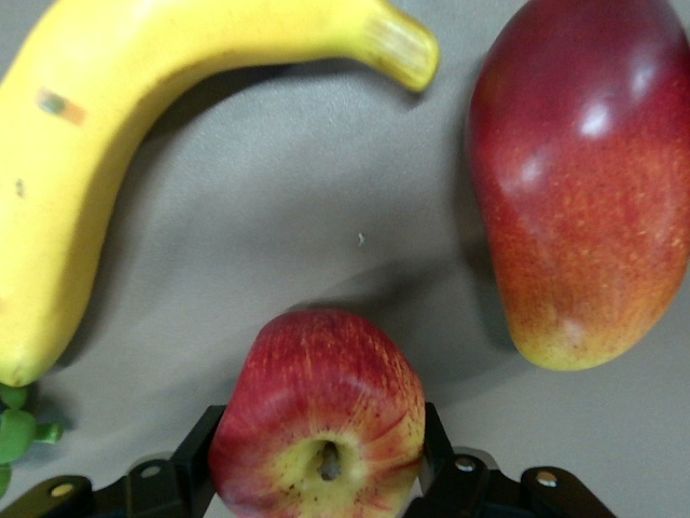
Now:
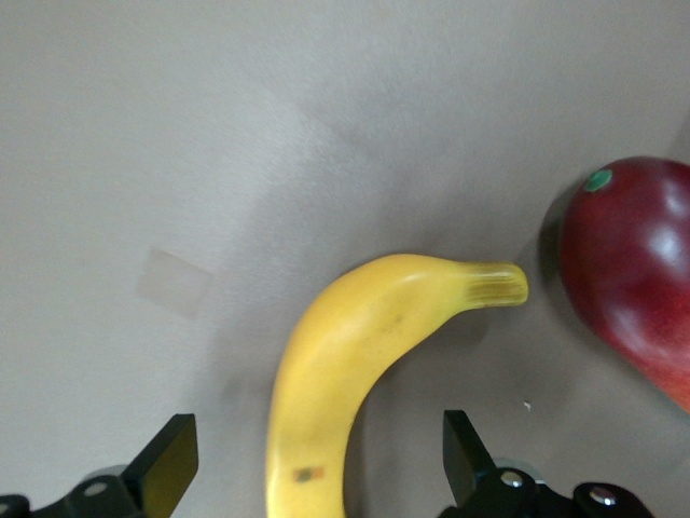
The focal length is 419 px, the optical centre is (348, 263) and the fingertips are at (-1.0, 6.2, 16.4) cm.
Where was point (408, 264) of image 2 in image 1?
out of view
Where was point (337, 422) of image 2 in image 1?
[131, 64]
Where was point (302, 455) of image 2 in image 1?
[63, 77]
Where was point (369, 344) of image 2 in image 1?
out of view
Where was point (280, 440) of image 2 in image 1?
[41, 38]
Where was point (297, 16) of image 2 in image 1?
out of view
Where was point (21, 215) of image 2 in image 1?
out of view
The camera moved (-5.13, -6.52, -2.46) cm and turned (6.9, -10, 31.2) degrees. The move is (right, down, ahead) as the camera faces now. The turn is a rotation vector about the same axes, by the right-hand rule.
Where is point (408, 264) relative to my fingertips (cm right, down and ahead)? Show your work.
Same point in image 1: out of view, so can't triangulate
Estimated depth ≈ 15.7 cm
Right of the camera = (x − centre x) × depth ÷ focal length = (408 − 348) × 15.7 ÷ 419 = 2.2 cm
Down from the camera = (y − centre y) × depth ÷ focal length = (264 − 263) × 15.7 ÷ 419 = 0.0 cm
Offset = (right, down, depth) − fingertips = (2.2, 0.0, 15.7) − (-1.0, 6.2, 16.4) = (3.2, -6.2, -0.7) cm
Is that point where the fingertips would close? no
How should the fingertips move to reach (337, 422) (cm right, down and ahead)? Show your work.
Same point in image 1: (131, 64)
Lens distortion: small
Corrected for the turn = (131, 64) rotated by (-6.9, 10, -31.2) degrees = (170, 239)
Parallax in y = 239 − 422 = -183 px
Pixels from centre = 239 − 263 = -24 px
Depth = (focal length × move down − pixels from centre × move ahead) ÷ parallax = (419 × (-6.52) − (-24) × (-2.46)) ÷ (-183) = (-2731.88 − 59.04) ÷ (-183) = -2790.92 ÷ (-183) = 15.3 cm
Right of the camera = (x − centre x) × depth ÷ focal length = (337 − 348) × 15.3 ÷ 419 = -0.4 cm
Down from the camera = (y − centre y) × depth ÷ focal length = (422 − 263) × 15.3 ÷ 419 = 5.8 cm
Offset = (right, down, depth) − fingertips = (-0.4, 5.8, 15.3) − (-1.0, 6.2, 16.4) = (0.6, -0.4, -1.1) cm
Is that point where the fingertips would close? yes
